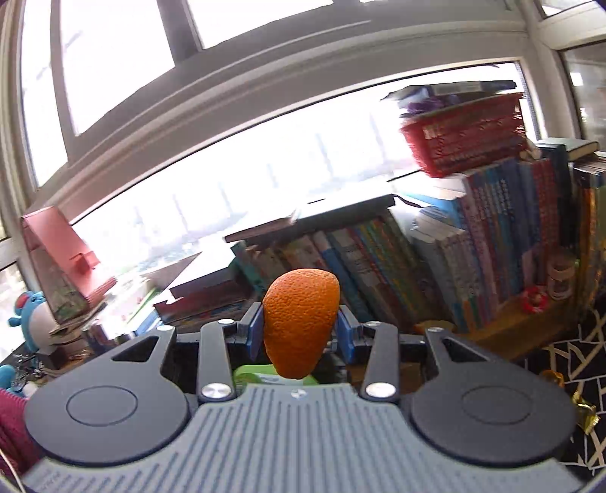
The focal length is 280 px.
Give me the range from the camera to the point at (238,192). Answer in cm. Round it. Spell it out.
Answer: Sixty centimetres
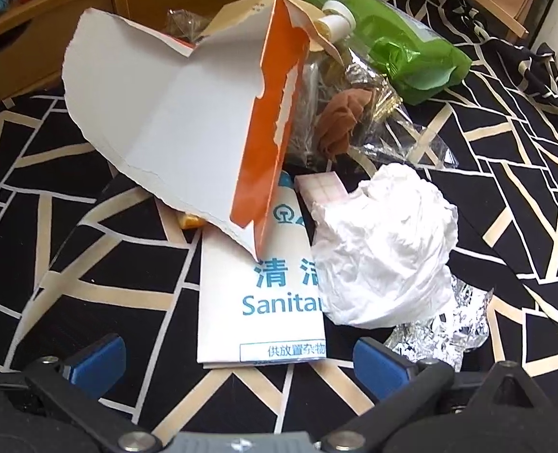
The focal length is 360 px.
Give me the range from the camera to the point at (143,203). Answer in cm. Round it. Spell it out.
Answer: Twenty centimetres
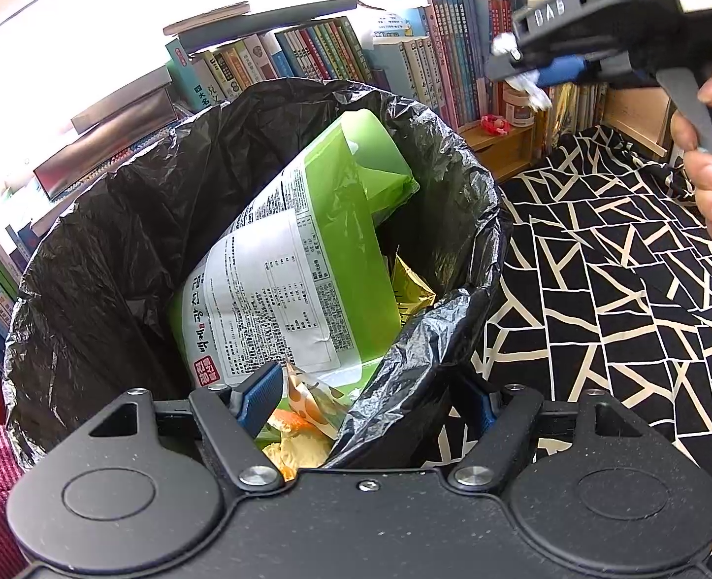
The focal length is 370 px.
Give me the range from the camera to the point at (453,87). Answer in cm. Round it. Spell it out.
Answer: Forty-seven centimetres
